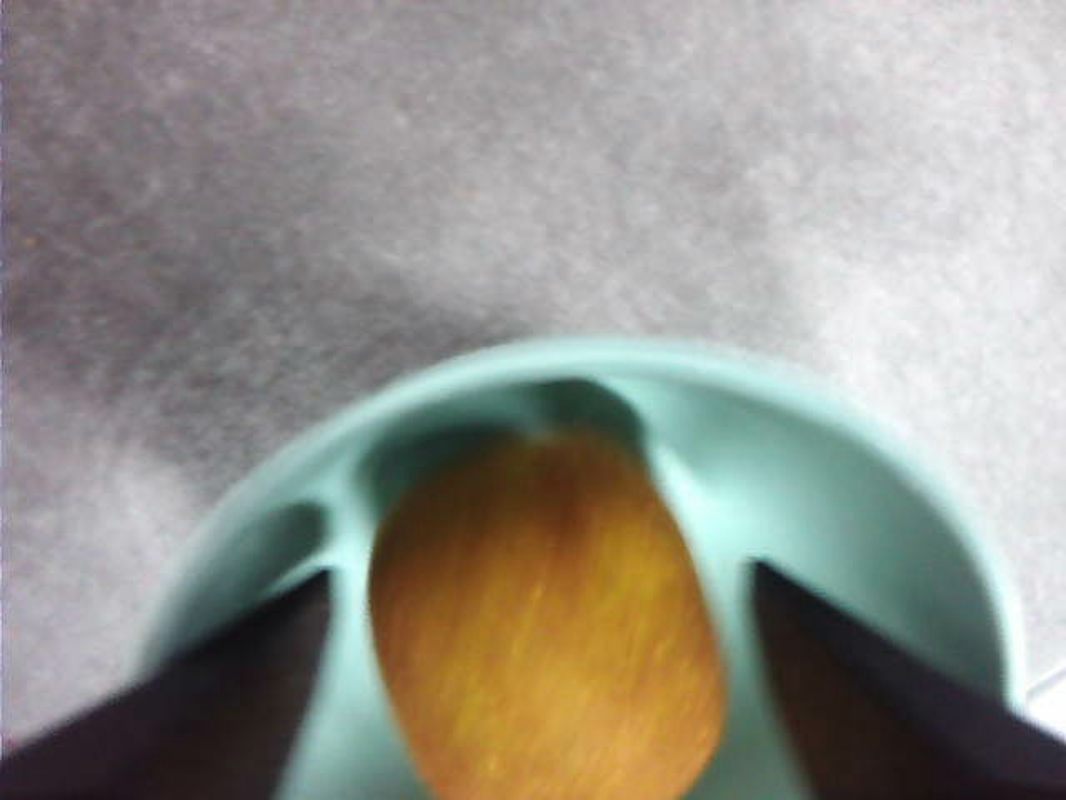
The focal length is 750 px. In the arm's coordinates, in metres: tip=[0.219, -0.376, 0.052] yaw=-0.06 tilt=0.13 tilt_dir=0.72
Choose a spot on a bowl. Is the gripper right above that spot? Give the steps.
Bowl: at (667, 357)
Where the gripper would land: (551, 582)
Gap right in the picture: about 0.025 m
Gap up in the picture: about 0.031 m
Picture right, in the arm's axes = (cos(yaw), sin(yaw)) = (cos(-0.06), sin(-0.06)) = (0.998, -0.060)
Picture up, in the arm's axes = (-sin(yaw), cos(yaw)) = (0.060, 0.998)
Move = gap right * picture right + gap up * picture up = 0.025 * (0.998, -0.060) + 0.031 * (0.060, 0.998) = (0.027, 0.029) m
Target = tip + move = (0.219, -0.376) + (0.027, 0.029) = (0.246, -0.347) m
Length of the move = sqrt(0.027^2 + 0.029^2) = 0.040 m
Lined up (within 0.02 m)? 0.040 >= 0.02, so no
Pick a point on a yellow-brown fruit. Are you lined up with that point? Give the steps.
Yellow-brown fruit: at (548, 619)
Where the gripper would land: (551, 582)
Gap right in the picture: about -0.002 m
Gap up in the picture: about 0.007 m (as if seen from straight overhead; perspective puts the point's pixel below the landing spot)
Picture right, in the arm's axes = (cos(yaw), sin(yaw)) = (cos(-0.06), sin(-0.06)) = (0.998, -0.060)
Picture up, in the arm's axes = (-sin(yaw), cos(yaw)) = (0.060, 0.998)
Move = gap right * picture right + gap up * picture up = -0.002 * (0.998, -0.060) + 0.007 * (0.060, 0.998) = (-0.002, 0.007) m
Target = tip + move = (0.219, -0.376) + (-0.002, 0.007) = (0.217, -0.369) m
Length of the move = sqrt((-0.002)^2 + 0.007^2) = 0.007 m
Lined up (within 0.02 m)? 0.007 < 0.02, so yes
